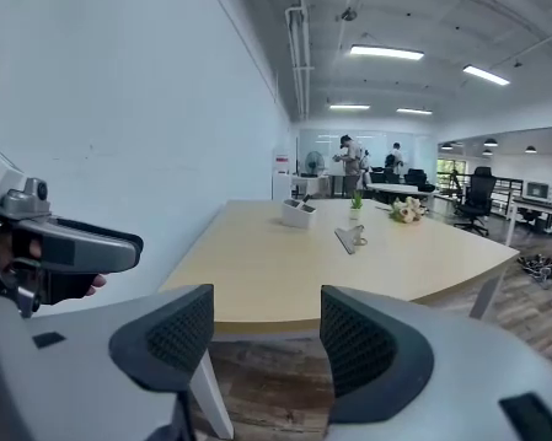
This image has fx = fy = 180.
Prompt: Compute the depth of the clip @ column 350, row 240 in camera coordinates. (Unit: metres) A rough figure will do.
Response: 0.5

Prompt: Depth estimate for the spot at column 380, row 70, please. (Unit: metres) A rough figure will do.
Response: 3.5

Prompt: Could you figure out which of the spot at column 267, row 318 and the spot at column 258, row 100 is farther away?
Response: spot at column 258, row 100

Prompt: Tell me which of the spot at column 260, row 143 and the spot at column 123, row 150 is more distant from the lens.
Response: spot at column 260, row 143

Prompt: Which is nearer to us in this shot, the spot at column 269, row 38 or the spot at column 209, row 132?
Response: spot at column 209, row 132

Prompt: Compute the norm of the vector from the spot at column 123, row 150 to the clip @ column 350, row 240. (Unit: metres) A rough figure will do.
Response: 0.8

